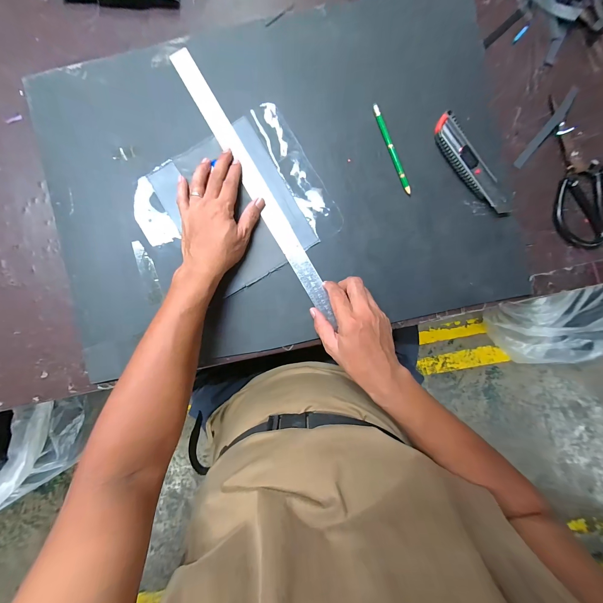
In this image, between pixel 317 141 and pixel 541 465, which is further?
pixel 541 465

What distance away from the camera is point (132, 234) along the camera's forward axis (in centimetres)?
39.0

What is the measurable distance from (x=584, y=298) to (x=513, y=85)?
1.01 meters

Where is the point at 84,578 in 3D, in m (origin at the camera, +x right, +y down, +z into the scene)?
(-0.160, 0.204, 0.189)

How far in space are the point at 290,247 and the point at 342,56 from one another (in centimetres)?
28.7

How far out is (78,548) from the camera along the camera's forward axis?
0.20m

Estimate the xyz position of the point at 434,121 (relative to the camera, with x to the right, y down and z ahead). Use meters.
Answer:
(0.191, -0.259, 0.368)

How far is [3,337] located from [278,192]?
1.580 ft

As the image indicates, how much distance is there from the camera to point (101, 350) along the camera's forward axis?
0.39 m

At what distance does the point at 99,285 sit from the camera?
0.38 m

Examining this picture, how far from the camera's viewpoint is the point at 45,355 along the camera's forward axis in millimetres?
403

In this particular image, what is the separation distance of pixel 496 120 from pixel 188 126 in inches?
18.04

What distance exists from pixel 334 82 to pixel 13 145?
0.50 meters

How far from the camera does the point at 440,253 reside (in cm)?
37.5

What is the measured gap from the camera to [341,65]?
374 mm

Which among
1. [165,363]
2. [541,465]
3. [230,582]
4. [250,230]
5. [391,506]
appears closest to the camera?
[230,582]

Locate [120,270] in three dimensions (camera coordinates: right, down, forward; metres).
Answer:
(-0.271, -0.047, 0.383)

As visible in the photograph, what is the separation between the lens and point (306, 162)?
1.252 ft

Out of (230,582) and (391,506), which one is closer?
(230,582)

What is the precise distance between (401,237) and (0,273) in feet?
2.01

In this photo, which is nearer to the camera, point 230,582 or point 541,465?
point 230,582

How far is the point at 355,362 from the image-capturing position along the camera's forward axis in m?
0.31

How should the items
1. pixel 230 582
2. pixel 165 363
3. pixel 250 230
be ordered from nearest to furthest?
pixel 230 582 < pixel 165 363 < pixel 250 230
